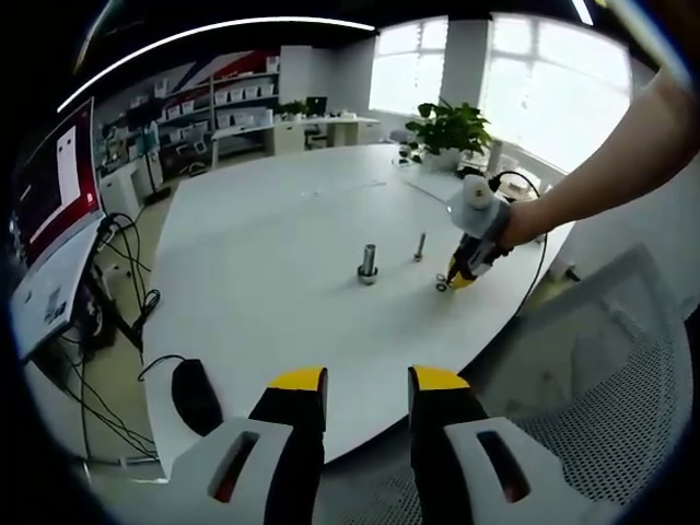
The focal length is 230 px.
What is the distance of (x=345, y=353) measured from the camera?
0.958 feet

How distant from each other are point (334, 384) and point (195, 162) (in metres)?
5.398

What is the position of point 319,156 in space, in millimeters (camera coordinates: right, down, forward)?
(-213, -529, 1024)

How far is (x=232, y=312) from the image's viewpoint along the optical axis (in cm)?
32.2

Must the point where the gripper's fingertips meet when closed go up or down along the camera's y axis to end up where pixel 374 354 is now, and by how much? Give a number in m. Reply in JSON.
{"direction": "down", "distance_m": 0.068}

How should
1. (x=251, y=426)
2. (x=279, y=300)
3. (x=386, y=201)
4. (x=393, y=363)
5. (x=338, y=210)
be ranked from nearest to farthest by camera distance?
(x=251, y=426) → (x=393, y=363) → (x=279, y=300) → (x=338, y=210) → (x=386, y=201)

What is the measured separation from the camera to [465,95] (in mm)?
2041

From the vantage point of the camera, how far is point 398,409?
23.6 cm

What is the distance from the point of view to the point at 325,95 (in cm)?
429.3

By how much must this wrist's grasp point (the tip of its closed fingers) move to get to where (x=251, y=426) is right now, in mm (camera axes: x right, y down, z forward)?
(-35, 3, -68)

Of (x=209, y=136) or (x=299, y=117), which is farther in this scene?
(x=209, y=136)

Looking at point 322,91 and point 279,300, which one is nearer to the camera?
point 279,300

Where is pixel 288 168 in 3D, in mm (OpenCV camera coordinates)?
(-314, -403, 868)

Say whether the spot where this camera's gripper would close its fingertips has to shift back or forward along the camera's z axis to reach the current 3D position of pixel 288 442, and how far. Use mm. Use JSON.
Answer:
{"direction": "back", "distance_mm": 72}

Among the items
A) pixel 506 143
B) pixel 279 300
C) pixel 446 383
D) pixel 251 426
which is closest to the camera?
pixel 251 426

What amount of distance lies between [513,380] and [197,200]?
969 millimetres

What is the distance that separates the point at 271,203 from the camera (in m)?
0.608

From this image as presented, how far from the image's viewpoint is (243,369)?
255 millimetres

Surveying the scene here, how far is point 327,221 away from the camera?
546 mm

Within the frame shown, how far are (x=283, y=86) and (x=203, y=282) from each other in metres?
5.486

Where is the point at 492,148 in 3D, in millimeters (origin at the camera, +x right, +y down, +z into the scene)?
(723, -661, 1032)

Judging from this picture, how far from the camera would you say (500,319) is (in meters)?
0.346

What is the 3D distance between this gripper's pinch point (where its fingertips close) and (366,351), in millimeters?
184

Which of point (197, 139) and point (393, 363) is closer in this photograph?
point (393, 363)

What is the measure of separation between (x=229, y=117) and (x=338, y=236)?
5.316 metres

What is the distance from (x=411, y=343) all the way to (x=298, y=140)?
3.101 metres

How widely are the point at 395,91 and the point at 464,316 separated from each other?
4100 millimetres
